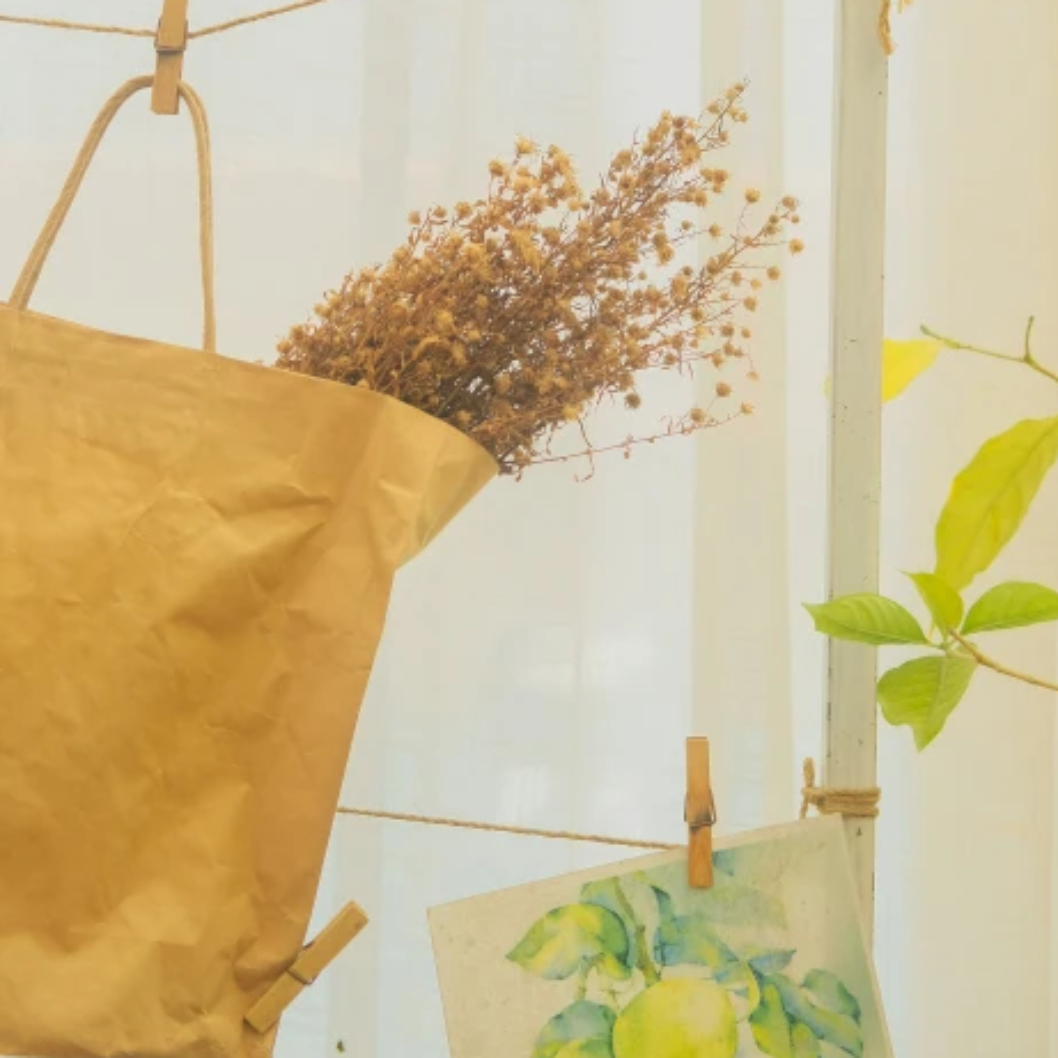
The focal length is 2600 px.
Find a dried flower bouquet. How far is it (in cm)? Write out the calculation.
Location: (563, 292)
Opposite edges: (283, 366), (797, 214)
Apparent span = sqrt((797 - 283)**2 + (366 - 214)**2) = 536 px
Real span ~ 25.3 cm
Distance = focal length * real span / apparent span = 2600 * 25.3 / 536 = 122.7 cm
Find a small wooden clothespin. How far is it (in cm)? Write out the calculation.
Location: (701, 813)
Opposite edges: (698, 735), (701, 889)
Apparent span = sqrt((701 - 698)**2 + (889 - 735)**2) = 154 px
Real span ~ 7.1 cm
Distance = focal length * real span / apparent span = 2600 * 7.1 / 154 = 119.9 cm
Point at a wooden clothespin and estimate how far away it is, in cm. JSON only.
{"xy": [170, 42], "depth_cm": 122.7}
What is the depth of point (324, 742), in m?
1.15
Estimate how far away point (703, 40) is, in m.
1.63
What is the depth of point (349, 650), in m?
1.15
